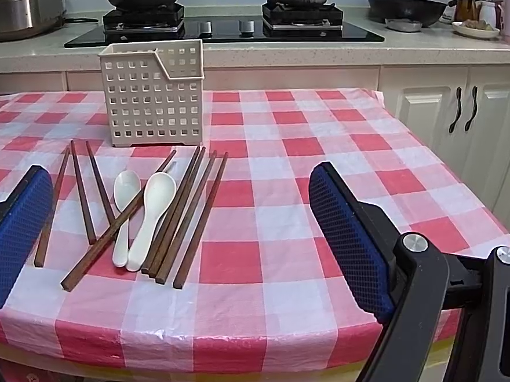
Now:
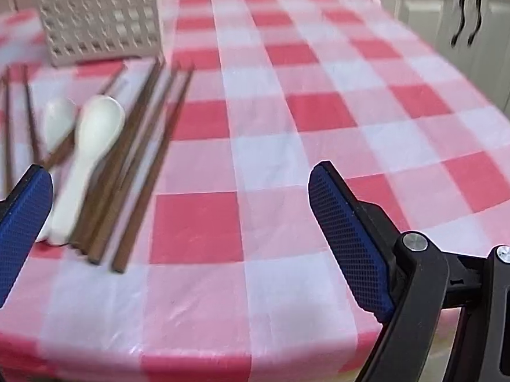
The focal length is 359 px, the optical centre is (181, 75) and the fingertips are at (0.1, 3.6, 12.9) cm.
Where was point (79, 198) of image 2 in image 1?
[147, 241]
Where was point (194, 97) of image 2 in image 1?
[227, 177]
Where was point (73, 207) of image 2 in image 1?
[144, 247]
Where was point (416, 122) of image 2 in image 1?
[393, 197]
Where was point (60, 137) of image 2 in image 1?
[131, 200]
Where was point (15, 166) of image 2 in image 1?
[91, 218]
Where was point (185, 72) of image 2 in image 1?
[220, 158]
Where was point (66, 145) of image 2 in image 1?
[136, 206]
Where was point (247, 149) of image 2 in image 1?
[265, 214]
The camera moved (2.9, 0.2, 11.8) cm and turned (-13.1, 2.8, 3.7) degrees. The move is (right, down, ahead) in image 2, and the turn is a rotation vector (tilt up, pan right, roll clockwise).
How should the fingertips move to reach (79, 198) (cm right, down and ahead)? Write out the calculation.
In image 1: (147, 241)
Lens distortion: too large to triangulate
Depth by eye: about 22.5 cm
Right of the camera: about -6.9 cm
Down from the camera: about 8.3 cm
From the fingertips = (right, down, depth) - fingertips = (-6.9, 8.3, 22.5) - (0.1, 3.6, 12.9) = (-7.0, 4.7, 9.6) cm
If I closed now, would that point be between the fingertips? no
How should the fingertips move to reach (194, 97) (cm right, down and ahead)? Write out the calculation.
In image 1: (227, 177)
Lens distortion: too large to triangulate
Depth by eye: about 34.5 cm
Right of the camera = (x - centre x) * depth / focal length = (194 - 181) * 34.5 / 359 = 1.2 cm
Down from the camera = (y - centre y) * depth / focal length = (97 - 75) * 34.5 / 359 = 2.1 cm
From the fingertips = (right, down, depth) - fingertips = (1.2, 2.1, 34.5) - (0.1, 3.6, 12.9) = (1.1, -1.5, 21.6) cm
If I closed now, would that point be between the fingertips? no
